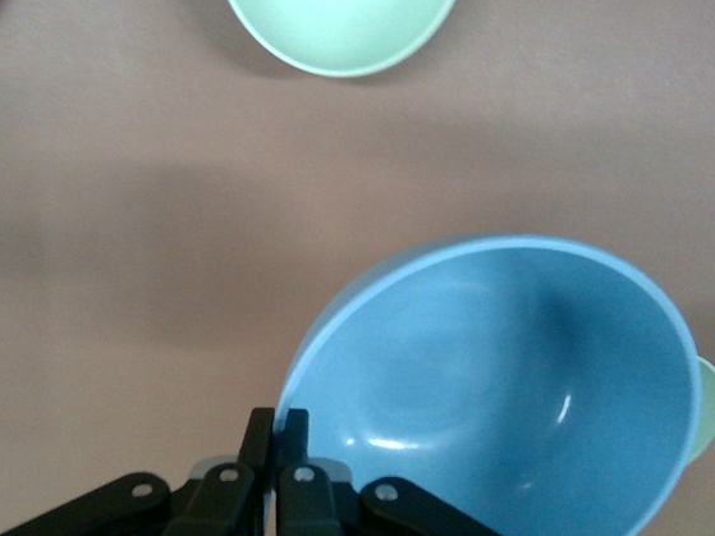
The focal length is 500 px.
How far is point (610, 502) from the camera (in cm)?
16.2
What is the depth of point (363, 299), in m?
0.132
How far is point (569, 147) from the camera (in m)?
0.358
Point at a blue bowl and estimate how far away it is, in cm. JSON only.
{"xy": [512, 374], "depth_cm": 18.9}
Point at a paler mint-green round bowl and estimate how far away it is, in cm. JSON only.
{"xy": [338, 15], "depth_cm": 31.0}
